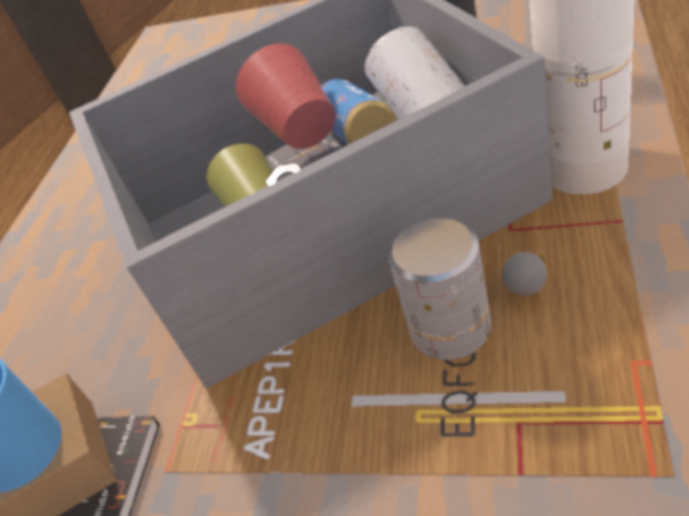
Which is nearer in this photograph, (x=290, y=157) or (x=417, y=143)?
(x=417, y=143)

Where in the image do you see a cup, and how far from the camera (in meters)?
(285, 95), 0.673 meters

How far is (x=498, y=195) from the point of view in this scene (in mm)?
704

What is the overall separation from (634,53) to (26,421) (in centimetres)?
79.6

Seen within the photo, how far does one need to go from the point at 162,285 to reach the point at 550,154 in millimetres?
407

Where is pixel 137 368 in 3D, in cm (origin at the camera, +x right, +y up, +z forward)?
(-21.0, -11.1, 72.2)

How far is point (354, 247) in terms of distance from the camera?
0.659 m

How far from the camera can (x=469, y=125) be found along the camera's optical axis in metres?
0.636

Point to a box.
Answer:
[15, 513]

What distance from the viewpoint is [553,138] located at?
2.325 feet

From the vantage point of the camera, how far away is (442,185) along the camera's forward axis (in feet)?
2.177

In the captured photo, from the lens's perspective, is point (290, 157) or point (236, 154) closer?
point (236, 154)

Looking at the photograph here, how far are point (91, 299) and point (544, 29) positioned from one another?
0.560 meters

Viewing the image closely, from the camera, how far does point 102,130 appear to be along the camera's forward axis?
791 mm

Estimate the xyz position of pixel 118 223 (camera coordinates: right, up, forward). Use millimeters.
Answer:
(-193, 29, 607)

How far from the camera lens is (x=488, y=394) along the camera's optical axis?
60.1cm

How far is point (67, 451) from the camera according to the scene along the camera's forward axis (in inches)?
22.99

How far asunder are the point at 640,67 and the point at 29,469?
2.593 feet

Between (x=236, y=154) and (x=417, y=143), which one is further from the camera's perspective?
(x=236, y=154)

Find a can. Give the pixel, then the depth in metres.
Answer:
(409, 72), 0.721 metres
